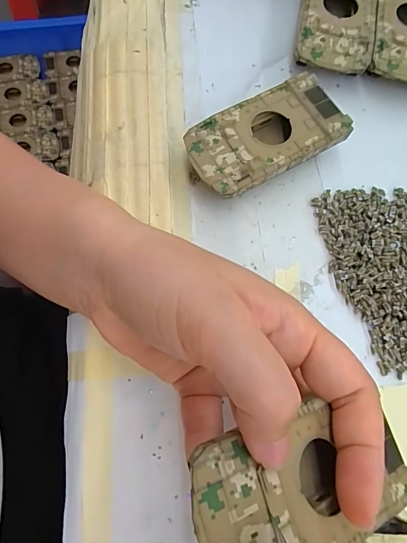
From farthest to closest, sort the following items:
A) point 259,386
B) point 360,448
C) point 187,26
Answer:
point 187,26 > point 360,448 > point 259,386

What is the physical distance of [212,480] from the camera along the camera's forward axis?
12.4 cm

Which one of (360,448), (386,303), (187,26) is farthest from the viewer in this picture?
(187,26)

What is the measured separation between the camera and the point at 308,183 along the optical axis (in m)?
0.24

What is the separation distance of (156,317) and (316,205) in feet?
0.50

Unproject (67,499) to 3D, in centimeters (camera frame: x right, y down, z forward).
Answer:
(-6.7, 11.2, 18.7)

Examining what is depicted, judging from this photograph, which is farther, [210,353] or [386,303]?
[386,303]

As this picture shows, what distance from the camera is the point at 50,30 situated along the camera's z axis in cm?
55.4

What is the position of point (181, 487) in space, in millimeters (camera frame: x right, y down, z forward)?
(-11, 107, 190)

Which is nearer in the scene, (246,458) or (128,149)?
(246,458)

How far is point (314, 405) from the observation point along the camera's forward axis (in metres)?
0.15

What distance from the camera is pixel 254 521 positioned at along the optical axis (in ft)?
0.41

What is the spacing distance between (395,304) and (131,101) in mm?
206

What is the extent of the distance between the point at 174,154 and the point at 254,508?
19.3 cm

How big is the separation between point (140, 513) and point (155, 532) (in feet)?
0.04

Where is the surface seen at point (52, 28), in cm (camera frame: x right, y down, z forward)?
(-23.1, -37.3, 55.1)

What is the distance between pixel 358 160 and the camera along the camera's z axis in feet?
0.83

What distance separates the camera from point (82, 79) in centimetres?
26.3

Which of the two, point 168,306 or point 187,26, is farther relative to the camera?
point 187,26

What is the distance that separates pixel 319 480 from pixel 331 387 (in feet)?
0.14

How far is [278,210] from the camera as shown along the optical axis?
238 mm

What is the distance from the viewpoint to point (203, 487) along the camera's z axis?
0.12 m

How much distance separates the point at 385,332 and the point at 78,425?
174 millimetres
